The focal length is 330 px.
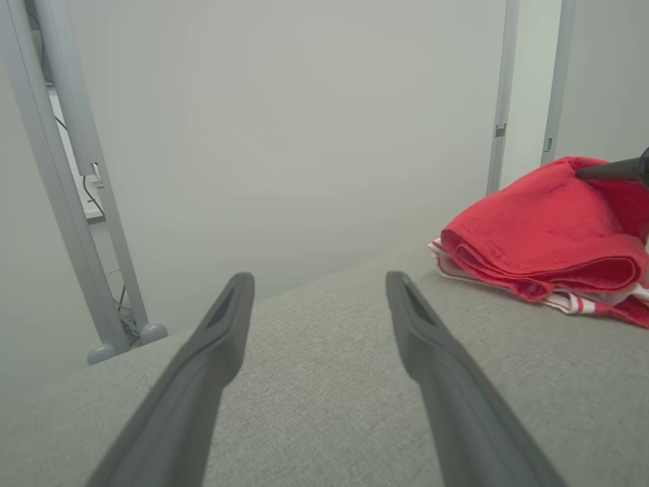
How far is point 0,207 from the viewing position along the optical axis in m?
0.385

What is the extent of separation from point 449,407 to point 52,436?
9.51 inches

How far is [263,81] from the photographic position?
0.543m

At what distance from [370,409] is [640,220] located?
12.07 inches

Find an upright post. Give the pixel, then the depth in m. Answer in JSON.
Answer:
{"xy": [56, 169], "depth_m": 0.414}

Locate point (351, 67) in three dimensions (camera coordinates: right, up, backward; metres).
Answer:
(0.050, 0.325, -0.623)

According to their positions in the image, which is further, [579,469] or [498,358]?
[498,358]

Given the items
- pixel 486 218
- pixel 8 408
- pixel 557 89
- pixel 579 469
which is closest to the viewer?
pixel 579 469

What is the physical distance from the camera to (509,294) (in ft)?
1.079

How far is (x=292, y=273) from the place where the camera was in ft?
2.175

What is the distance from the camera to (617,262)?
10.43 inches

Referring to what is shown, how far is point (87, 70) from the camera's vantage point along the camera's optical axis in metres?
0.416

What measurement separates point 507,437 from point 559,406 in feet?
0.610

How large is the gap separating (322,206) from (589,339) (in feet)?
1.598

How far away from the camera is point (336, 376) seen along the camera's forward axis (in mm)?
223

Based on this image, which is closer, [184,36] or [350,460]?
[350,460]

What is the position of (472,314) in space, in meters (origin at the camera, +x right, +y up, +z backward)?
(0.134, -0.065, -0.295)

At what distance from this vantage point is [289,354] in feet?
0.828
